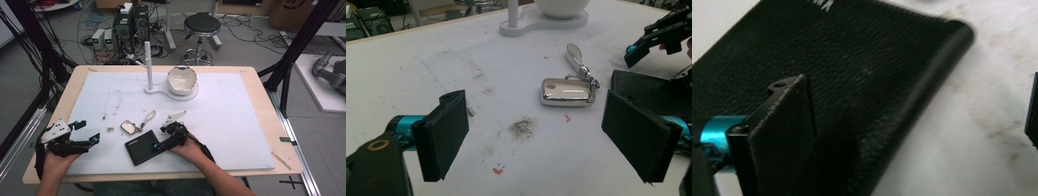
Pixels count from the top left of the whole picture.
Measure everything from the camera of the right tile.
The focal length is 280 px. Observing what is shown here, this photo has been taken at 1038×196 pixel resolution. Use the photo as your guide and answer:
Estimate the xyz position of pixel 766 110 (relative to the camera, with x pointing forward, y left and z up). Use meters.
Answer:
(0.063, 0.020, -0.003)

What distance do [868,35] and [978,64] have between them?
0.049 metres

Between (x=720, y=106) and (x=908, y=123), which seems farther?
(x=720, y=106)

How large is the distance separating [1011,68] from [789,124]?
9.1 cm

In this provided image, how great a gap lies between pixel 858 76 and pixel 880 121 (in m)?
0.023

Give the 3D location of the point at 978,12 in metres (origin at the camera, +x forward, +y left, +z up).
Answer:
(0.130, -0.054, 0.041)

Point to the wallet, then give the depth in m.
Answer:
[837, 73], 0.119 m

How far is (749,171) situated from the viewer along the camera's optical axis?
0.187ft

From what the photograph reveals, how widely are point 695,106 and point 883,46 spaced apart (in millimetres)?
88

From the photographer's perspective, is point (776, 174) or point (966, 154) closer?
point (776, 174)

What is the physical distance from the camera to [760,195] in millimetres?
58

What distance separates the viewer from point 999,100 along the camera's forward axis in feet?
0.350

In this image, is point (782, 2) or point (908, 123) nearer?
point (908, 123)

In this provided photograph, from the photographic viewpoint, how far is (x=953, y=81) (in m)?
0.117

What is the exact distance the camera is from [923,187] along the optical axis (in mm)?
100

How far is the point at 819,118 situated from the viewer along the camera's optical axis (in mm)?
105

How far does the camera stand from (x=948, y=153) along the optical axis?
0.338 ft

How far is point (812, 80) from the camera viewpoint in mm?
122
